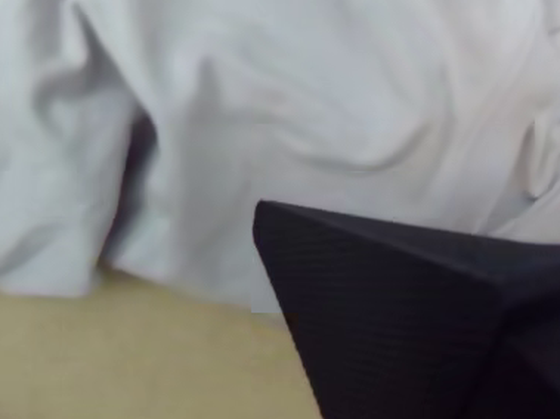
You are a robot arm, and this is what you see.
**How much farther from the camera is the spot at [136, 291] than the spot at [136, 227], in cm? Answer in JSON.**
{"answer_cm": 3}

**The spot at [253, 376] and the spot at [275, 49]: which of them is farther from the lens? Answer in JSON.**
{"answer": "spot at [253, 376]"}

**The spot at [136, 291] and the spot at [362, 133]: distance, in cm? Answer in JSON.**
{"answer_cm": 11}

